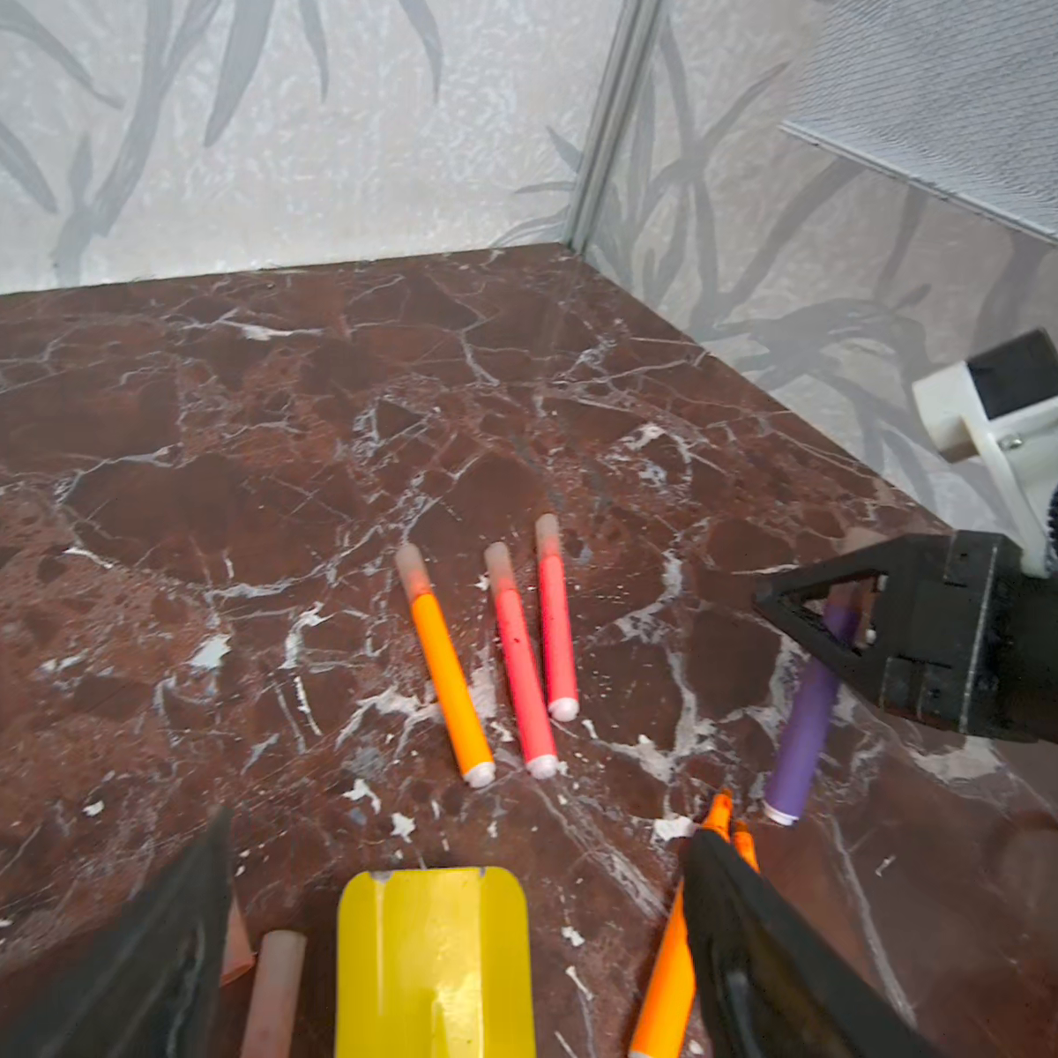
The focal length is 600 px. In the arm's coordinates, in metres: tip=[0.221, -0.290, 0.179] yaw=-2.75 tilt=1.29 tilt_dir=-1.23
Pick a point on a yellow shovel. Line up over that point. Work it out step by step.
Yellow shovel: at (435, 962)
Where the gripper would land: (356, 1055)
Error right in the image: about 0.026 m
Error up in the image: about 0.023 m
Image right, in the arm's axes = (cos(yaw), sin(yaw)) = (cos(-2.75), sin(-2.75)) = (-0.924, -0.382)
Image up, in the arm's axes = (-sin(yaw), cos(yaw)) = (0.382, -0.924)
Move = error right * image right + error up * image up = 0.026 * (-0.924, -0.382) + 0.023 * (0.382, -0.924) = (-0.015, -0.031) m
Goal = tip + move = (0.221, -0.290) + (-0.015, -0.031) = (0.206, -0.321) m
Distance to move = sqrt((-0.015)^2 + (-0.031)^2) = 0.034 m
Lined up already (within 0.02 m)? 0.034 >= 0.02, so no
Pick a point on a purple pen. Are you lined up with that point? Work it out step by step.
Purple pen: at (805, 724)
Where the gripper would land: (356, 1055)
Error right in the image: about 0.192 m
Error up in the image: about 0.108 m
Image right, in the arm's axes = (cos(yaw), sin(yaw)) = (cos(-2.75), sin(-2.75)) = (-0.924, -0.382)
Image up, in the arm's axes = (-sin(yaw), cos(yaw)) = (0.382, -0.924)
Move = error right * image right + error up * image up = 0.192 * (-0.924, -0.382) + 0.108 * (0.382, -0.924) = (-0.136, -0.173) m
Goal = tip + move = (0.221, -0.290) + (-0.136, -0.173) = (0.085, -0.463) m
Distance to move = sqrt((-0.136)^2 + (-0.173)^2) = 0.220 m
Lined up (within 0.02 m)? 0.220 >= 0.02, so no
